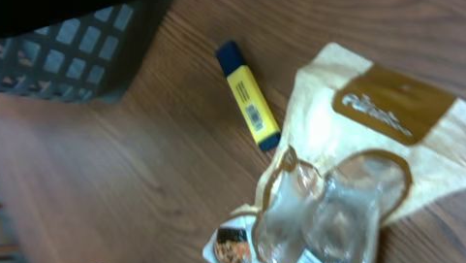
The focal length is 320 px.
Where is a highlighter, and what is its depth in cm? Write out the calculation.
Location: (261, 121)
Opposite edges: (237, 101), (259, 90)
Size in pixels = sqrt((259 - 237)^2 + (101 - 90)^2) = 25 px
True size: about 2.3 cm
Depth = focal length * true size / size in pixels = 320 * 2.3 / 25 = 29.4 cm
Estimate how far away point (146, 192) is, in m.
0.369
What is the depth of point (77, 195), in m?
0.433
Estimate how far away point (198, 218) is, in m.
0.329
